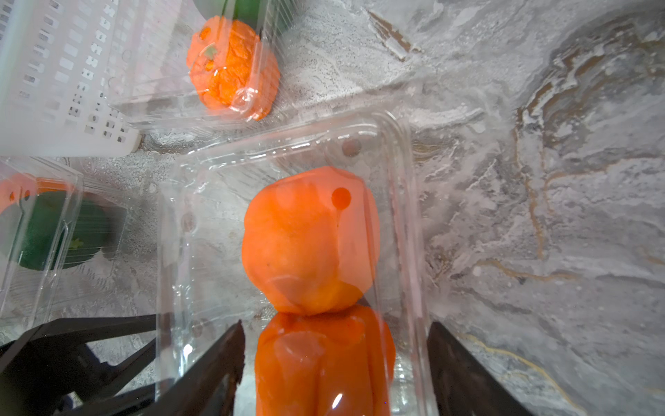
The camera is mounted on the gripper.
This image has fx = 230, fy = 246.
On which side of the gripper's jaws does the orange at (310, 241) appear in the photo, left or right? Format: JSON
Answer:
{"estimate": "left"}
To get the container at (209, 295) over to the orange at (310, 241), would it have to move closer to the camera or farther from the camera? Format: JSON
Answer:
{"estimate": "closer"}
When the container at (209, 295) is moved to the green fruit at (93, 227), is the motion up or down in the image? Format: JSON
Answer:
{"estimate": "up"}
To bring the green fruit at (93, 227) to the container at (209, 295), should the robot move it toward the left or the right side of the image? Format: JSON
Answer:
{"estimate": "right"}
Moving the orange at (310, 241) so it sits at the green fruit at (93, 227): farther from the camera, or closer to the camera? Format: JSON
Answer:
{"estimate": "farther"}
